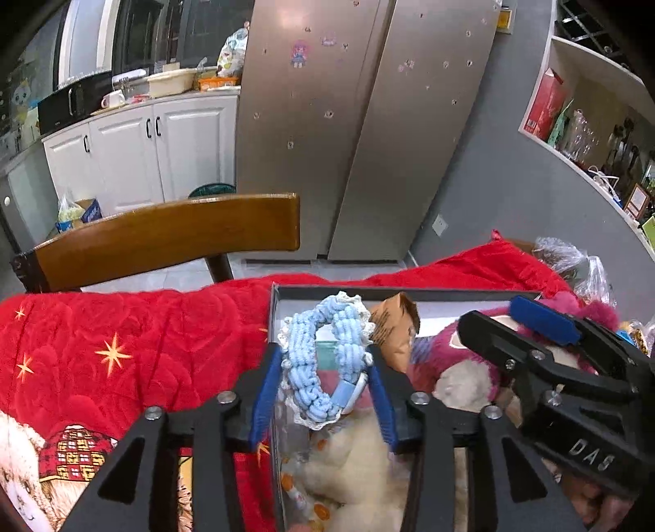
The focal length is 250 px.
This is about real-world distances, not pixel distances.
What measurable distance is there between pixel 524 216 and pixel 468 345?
916mm

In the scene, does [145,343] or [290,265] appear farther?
[290,265]

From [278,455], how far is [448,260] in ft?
0.932

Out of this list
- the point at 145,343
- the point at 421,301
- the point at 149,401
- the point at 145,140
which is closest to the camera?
the point at 149,401

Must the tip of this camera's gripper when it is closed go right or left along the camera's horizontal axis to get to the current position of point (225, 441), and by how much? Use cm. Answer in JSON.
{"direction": "left", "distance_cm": 2.8}

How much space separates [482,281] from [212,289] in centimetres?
29.9

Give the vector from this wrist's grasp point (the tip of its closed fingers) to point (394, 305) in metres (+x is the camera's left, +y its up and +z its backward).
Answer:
(-0.045, 0.020, -0.023)

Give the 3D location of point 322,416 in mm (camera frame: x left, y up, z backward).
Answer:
(0, -59, -99)

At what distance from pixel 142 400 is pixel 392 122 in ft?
3.330

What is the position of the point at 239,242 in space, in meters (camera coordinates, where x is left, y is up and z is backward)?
(0.104, 0.050, -0.301)

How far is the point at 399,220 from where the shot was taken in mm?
1156

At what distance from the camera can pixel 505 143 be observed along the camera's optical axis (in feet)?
2.220

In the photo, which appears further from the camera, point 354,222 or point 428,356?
point 354,222

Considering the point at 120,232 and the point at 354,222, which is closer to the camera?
the point at 120,232

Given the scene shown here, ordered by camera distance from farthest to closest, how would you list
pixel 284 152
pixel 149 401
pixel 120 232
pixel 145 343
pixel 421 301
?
pixel 284 152 → pixel 120 232 → pixel 421 301 → pixel 145 343 → pixel 149 401

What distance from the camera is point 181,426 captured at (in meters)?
0.064

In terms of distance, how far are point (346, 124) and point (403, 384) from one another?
915mm

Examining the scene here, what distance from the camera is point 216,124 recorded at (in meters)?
0.980

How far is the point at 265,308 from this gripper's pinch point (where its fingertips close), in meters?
0.078

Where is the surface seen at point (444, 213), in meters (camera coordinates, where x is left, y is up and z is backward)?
(-0.604, 0.342, -1.103)

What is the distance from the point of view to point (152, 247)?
0.279 metres

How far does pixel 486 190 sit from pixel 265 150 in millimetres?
897

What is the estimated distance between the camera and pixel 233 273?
1.170m

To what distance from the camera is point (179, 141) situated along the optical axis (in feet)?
3.220

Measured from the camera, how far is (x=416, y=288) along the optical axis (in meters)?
0.185

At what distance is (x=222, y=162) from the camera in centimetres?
115.0

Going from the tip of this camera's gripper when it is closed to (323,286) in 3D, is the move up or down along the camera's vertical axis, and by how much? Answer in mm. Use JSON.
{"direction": "up", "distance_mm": 32}
